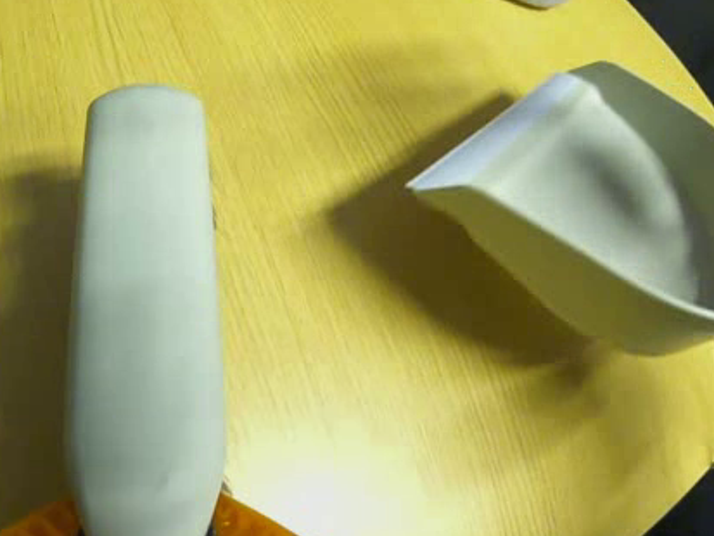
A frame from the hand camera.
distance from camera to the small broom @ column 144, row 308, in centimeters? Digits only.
10.7
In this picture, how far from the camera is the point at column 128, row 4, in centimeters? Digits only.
21.9
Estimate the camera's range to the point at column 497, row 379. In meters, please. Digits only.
0.236
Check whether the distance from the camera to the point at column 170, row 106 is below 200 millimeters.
yes
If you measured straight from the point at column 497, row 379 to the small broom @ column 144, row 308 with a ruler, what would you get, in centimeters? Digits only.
17.4
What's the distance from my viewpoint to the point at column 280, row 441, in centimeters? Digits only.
18.4
